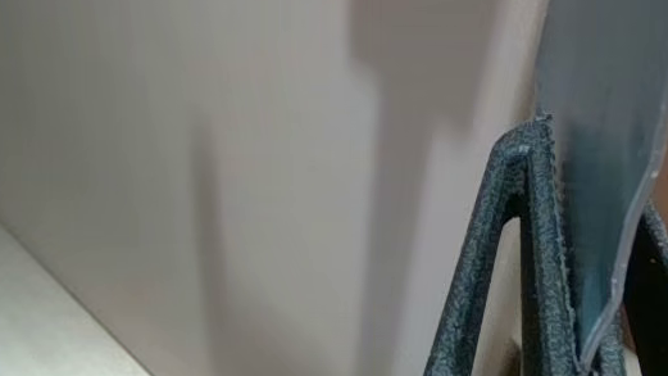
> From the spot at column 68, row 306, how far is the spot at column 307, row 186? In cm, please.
Straight line: 73.8 cm.
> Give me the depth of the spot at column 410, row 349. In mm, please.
Depth: 478 mm.
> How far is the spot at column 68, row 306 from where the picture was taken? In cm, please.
111.0 cm or so.
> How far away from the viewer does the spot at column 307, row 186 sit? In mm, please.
I'd say 459 mm.
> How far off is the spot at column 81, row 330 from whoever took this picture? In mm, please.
Roughly 1086 mm.
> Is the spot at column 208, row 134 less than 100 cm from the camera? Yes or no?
Yes.
